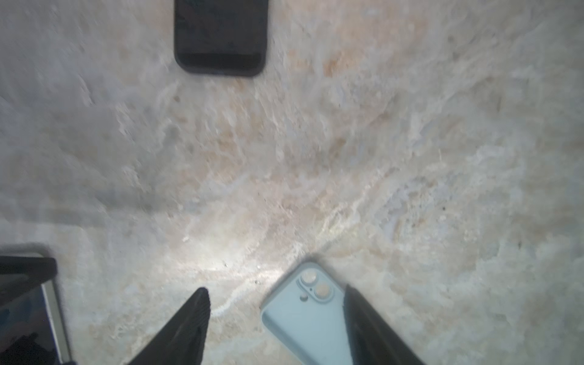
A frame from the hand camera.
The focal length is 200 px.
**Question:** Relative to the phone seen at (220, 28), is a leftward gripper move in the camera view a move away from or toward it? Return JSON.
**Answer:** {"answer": "toward"}

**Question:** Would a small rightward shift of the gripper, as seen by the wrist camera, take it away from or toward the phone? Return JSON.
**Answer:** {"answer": "away from"}

